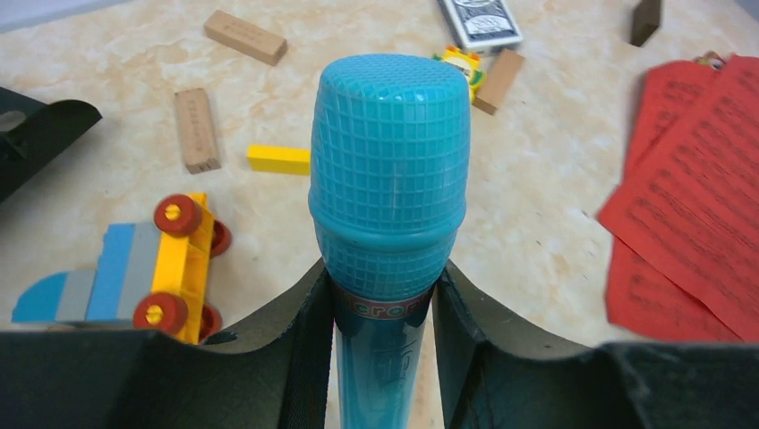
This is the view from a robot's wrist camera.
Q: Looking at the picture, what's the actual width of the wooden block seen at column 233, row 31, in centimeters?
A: 2.9 cm
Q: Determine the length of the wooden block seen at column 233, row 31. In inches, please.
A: 3.2 in
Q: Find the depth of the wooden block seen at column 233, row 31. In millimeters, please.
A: 364 mm
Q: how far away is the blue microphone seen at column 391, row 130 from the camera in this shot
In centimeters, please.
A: 8.3 cm
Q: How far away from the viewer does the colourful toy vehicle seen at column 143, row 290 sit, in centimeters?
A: 24.0 cm
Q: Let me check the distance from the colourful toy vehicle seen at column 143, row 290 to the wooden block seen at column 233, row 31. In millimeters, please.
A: 253 mm
